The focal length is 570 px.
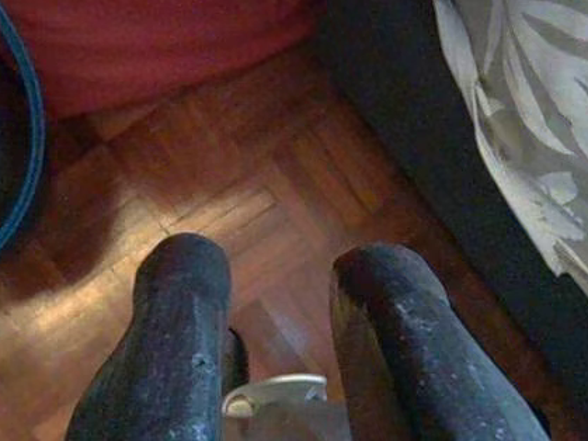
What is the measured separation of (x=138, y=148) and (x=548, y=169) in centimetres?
42.0

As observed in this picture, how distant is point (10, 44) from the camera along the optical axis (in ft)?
1.33

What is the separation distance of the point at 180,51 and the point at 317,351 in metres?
0.36

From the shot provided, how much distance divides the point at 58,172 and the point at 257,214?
23.1 centimetres

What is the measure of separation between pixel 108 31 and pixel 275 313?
0.34m

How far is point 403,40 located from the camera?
48.4 centimetres

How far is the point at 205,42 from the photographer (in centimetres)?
57.5

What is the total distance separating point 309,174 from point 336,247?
0.09m

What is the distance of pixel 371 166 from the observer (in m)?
0.67

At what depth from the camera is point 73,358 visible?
1.964ft

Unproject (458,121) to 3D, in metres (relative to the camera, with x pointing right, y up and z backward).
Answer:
(0.136, 0.083, -0.489)

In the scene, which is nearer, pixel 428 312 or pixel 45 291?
pixel 428 312

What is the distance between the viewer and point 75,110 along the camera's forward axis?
59.1cm

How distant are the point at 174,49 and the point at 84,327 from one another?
315mm

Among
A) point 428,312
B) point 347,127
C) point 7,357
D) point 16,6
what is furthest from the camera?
point 347,127

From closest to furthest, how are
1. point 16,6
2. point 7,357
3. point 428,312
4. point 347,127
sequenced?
point 428,312 → point 16,6 → point 7,357 → point 347,127

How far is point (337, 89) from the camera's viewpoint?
675mm

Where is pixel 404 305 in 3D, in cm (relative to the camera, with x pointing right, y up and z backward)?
(1.4, -1.1, -7.6)

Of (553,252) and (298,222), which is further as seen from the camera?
(298,222)

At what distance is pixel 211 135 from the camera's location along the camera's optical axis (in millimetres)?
649

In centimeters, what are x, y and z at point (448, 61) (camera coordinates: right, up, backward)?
(11.6, 12.1, -44.3)

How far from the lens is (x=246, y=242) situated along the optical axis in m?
0.64

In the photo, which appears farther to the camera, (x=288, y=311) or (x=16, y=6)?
(x=288, y=311)
